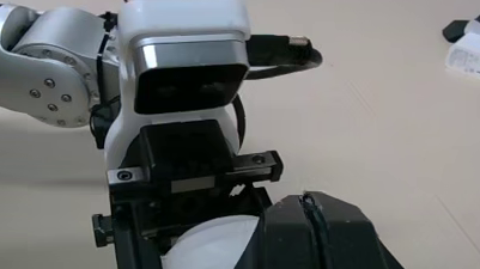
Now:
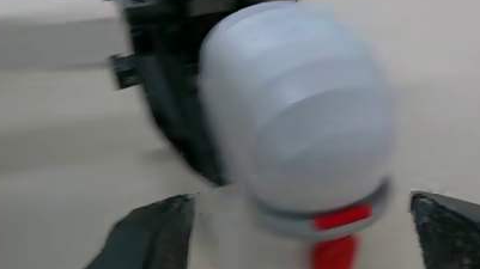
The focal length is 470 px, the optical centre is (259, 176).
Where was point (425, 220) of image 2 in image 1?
on the gripper
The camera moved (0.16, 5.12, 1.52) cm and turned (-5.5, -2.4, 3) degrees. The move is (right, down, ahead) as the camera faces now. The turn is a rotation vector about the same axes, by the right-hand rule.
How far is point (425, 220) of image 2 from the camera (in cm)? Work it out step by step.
Match in image 1: it moves with the camera, so can't triangulate
Estimated depth ≈ 9.7 cm
